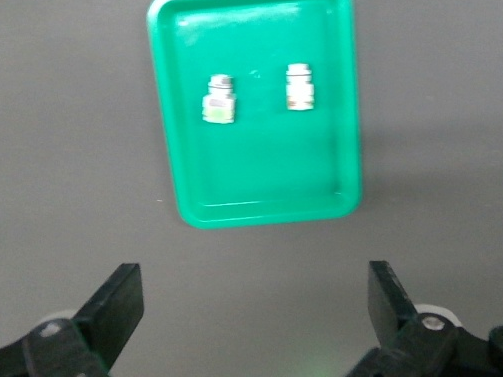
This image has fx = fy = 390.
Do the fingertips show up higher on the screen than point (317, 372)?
yes
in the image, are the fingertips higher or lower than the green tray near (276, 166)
lower
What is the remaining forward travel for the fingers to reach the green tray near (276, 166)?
41.0 cm
